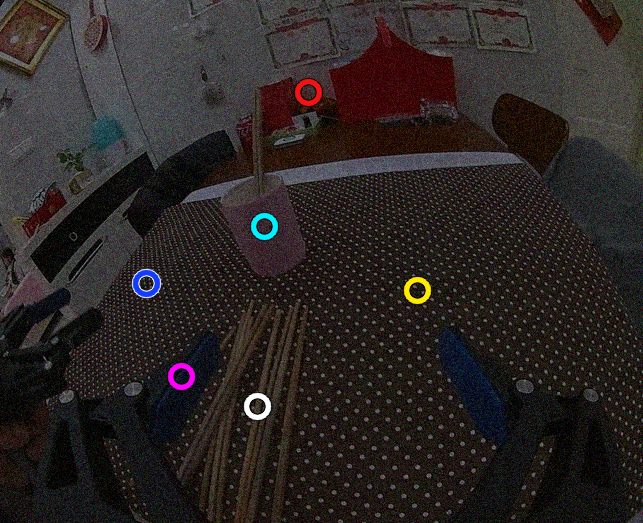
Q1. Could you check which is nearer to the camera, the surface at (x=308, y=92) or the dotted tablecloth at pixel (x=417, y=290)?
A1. the dotted tablecloth at pixel (x=417, y=290)

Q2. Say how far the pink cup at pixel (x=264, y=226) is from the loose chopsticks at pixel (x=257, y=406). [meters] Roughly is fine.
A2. 0.19 m

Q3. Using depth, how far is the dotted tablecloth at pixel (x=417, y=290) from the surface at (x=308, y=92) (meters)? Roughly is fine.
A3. 0.98 m

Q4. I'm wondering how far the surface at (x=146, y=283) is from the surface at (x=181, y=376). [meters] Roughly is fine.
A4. 0.42 m

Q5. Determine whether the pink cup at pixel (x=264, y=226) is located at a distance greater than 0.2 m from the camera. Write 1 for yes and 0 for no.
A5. 1

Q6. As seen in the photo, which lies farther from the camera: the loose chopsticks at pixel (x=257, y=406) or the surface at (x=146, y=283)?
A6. the surface at (x=146, y=283)

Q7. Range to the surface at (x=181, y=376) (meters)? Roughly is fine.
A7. 0.08 m

